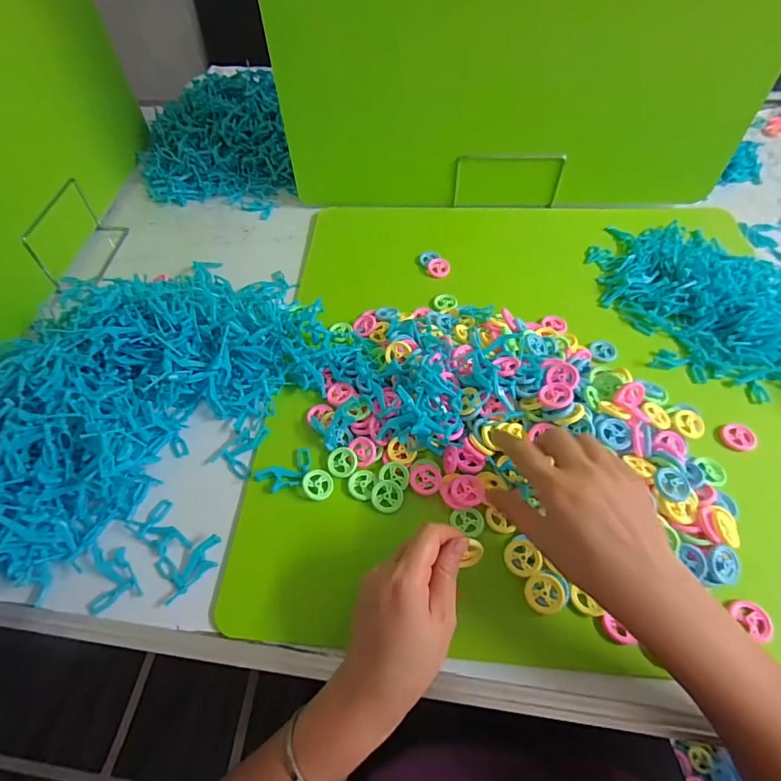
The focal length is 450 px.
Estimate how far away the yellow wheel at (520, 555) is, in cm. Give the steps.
Opposite edges: (511, 540), (538, 571)
Actual size ≈ 3.6 cm
Apparent size = √((538 - 511)² + (571 - 540)²) = 41 px
Depth = focal length · actual size / apparent size = 450 · 3.6 / 41 = 39.5 cm
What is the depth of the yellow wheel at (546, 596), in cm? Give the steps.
Opposite edges: (523, 593), (567, 593)
Actual size ≈ 3.6 cm
Apparent size = 567 - 523 = 44 px
Depth = focal length · actual size / apparent size = 450 · 3.6 / 44 = 36.8 cm
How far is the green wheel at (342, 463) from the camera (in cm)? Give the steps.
Opposite edges: (326, 463), (358, 463)
Actual size ≈ 3.1 cm
Apparent size = 358 - 326 = 32 px
Depth = focal length · actual size / apparent size = 450 · 3.1 / 32 = 43.6 cm
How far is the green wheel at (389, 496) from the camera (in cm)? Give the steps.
Opposite edges: (387, 479), (387, 513)
Actual size ≈ 3.2 cm
Apparent size = 513 - 479 = 34 px
Depth = focal length · actual size / apparent size = 450 · 3.2 / 34 = 42.4 cm
